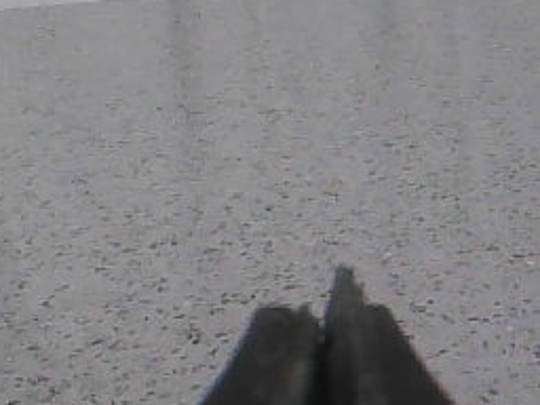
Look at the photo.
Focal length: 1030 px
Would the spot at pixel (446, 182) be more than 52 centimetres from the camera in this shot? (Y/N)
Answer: N
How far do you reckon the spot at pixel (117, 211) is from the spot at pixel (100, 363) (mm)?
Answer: Looks like 105 millimetres.
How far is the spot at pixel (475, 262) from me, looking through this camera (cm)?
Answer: Estimated at 32.6 centimetres.
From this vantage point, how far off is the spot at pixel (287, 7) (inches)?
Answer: The spot at pixel (287, 7) sits about 25.7 inches away.
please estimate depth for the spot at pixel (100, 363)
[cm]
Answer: The depth is 29.8 centimetres.
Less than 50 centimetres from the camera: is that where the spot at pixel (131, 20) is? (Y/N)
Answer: N
